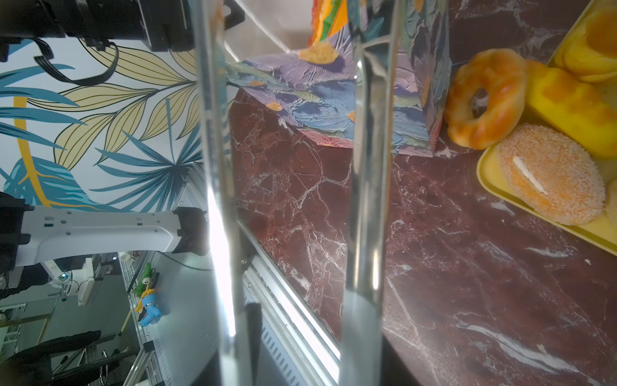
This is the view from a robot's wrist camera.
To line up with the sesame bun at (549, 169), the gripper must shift right.
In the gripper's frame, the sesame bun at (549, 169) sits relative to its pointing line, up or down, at 0.008 m up.
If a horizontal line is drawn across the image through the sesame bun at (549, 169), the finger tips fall below it.
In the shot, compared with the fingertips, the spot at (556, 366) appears lower.
